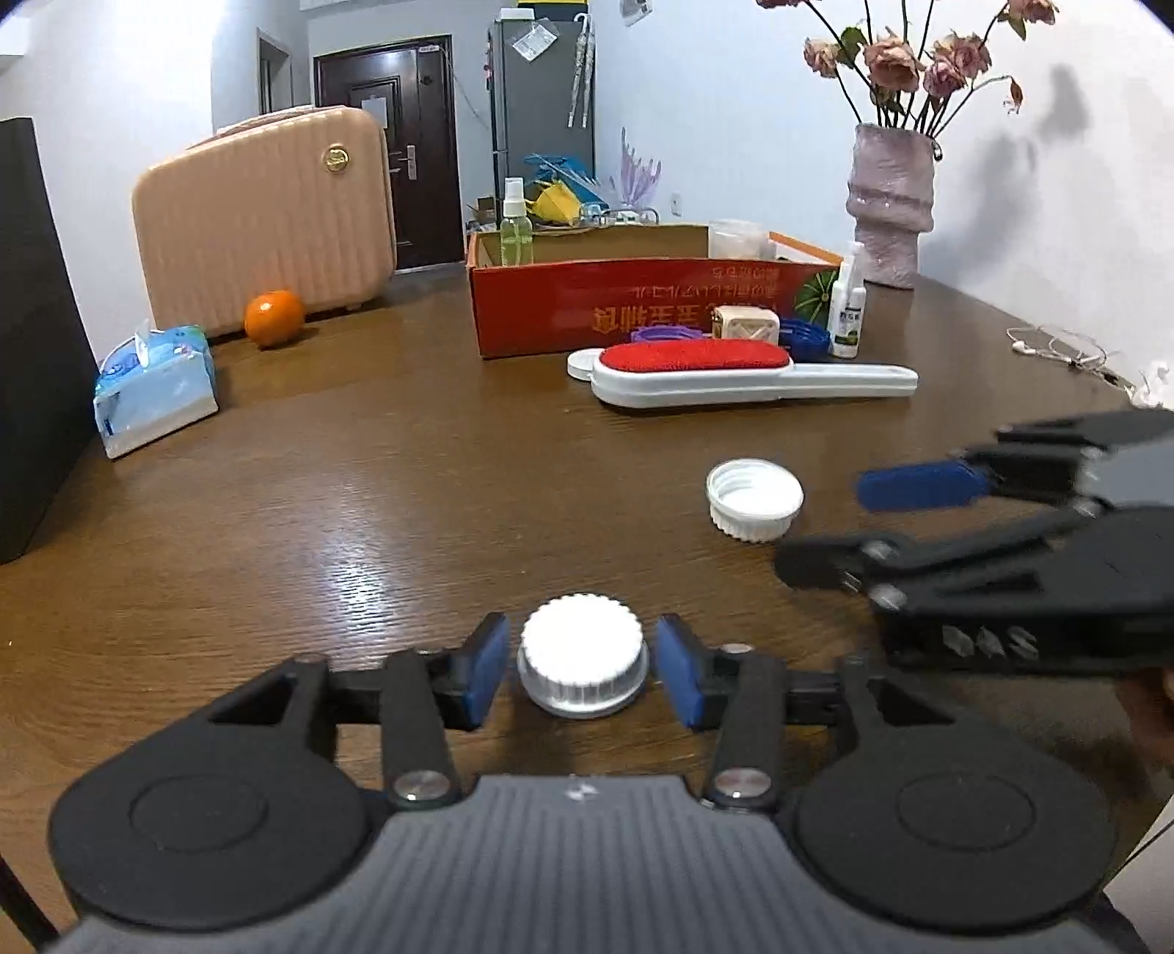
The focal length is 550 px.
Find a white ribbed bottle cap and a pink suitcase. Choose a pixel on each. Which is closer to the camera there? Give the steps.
White ribbed bottle cap: pixel (580, 654), depth ≈ 15.2 cm
Pink suitcase: pixel (283, 200), depth ≈ 45.4 cm
Depths: 15.2 < 45.4
Closer to the camera: white ribbed bottle cap
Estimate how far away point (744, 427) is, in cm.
30.5
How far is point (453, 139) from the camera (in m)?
3.86
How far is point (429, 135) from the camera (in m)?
3.79
